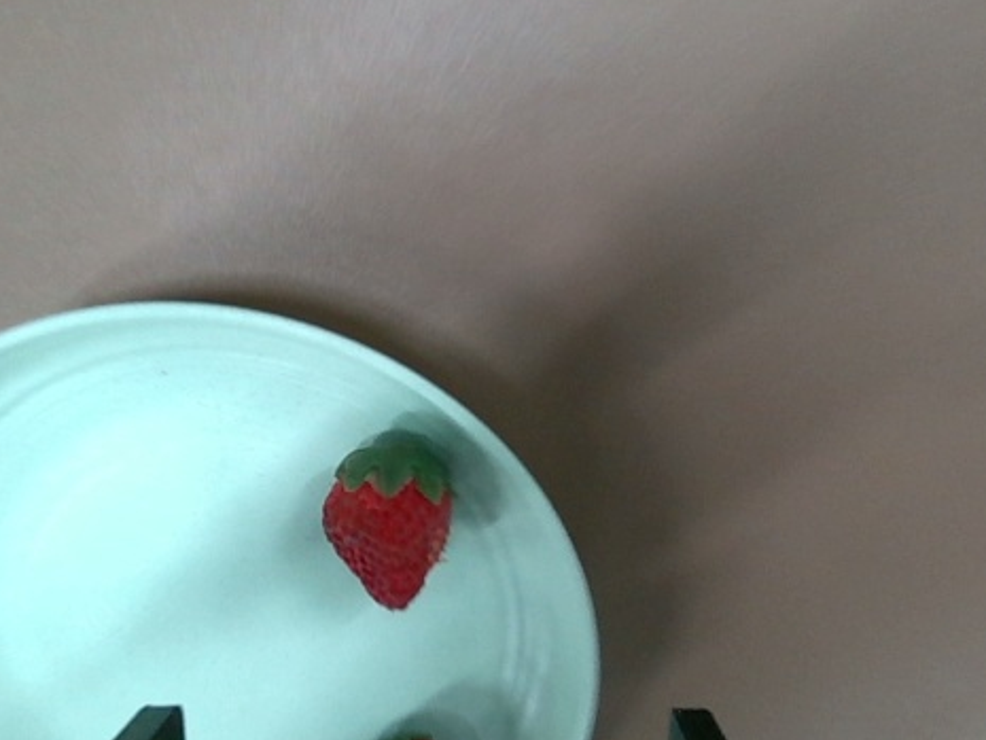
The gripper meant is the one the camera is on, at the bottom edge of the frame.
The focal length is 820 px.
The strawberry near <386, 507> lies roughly 5.1cm from the fingertips.
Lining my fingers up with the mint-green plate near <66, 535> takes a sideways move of 10.1cm left.
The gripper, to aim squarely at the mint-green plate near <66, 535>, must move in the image up.
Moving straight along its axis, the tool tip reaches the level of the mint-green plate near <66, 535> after 5.7cm.
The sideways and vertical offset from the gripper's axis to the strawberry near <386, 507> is 1.2cm left and 3.8cm up.
